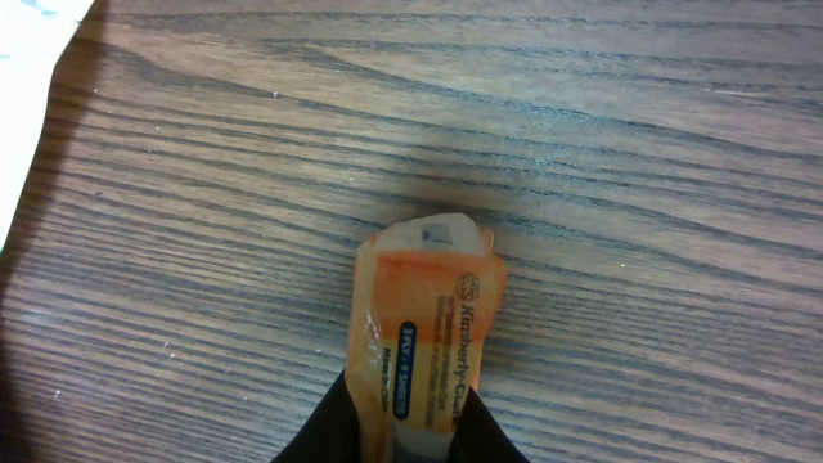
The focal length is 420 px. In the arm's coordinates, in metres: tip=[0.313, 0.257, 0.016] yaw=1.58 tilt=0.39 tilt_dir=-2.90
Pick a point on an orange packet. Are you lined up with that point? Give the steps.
Orange packet: at (430, 270)
Going straight down, the gripper lands at: (407, 382)
Error right in the image ≈ 0.006 m
Error up in the image ≈ 0.030 m
Image right, in the arm's axes = (cos(yaw), sin(yaw)) = (cos(1.58), sin(1.58)) = (-0.009, 1.000)
Image up, in the arm's axes = (-sin(yaw), cos(yaw)) = (-1.000, -0.009)
Move = error right * image right + error up * image up = 0.006 * (-0.009, 1.000) + 0.030 * (-1.000, -0.009) = (-0.030, 0.006) m
Goal = tip + move = (0.313, 0.257) + (-0.030, 0.006) = (0.283, 0.263) m
Distance to move = sqrt((-0.030)^2 + 0.006^2) = 0.031 m
Lined up (within 0.02 m)? 0.031 >= 0.02, so no
